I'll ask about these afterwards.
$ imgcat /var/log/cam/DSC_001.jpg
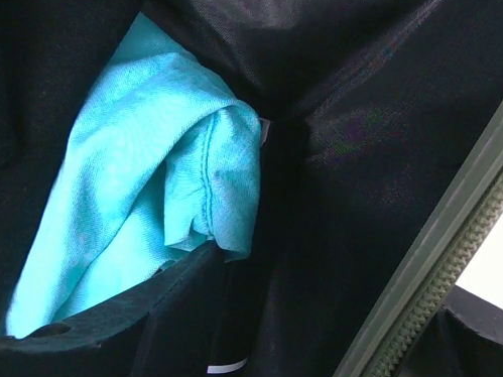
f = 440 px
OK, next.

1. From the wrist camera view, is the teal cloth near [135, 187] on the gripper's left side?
Yep
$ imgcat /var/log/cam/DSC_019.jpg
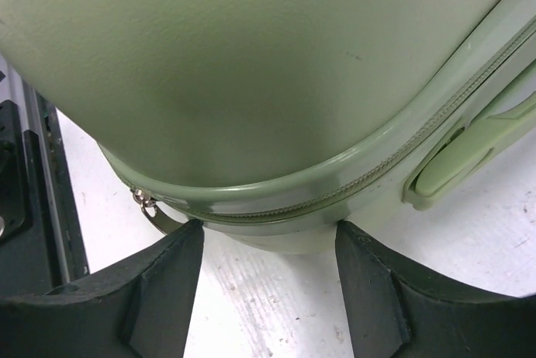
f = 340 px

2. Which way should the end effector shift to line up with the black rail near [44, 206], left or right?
left
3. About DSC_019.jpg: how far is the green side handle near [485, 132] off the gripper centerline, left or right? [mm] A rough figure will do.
96 to the right
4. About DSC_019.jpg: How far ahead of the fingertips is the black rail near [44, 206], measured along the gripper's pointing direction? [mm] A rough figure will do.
117
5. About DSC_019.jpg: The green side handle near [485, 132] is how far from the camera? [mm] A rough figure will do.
149
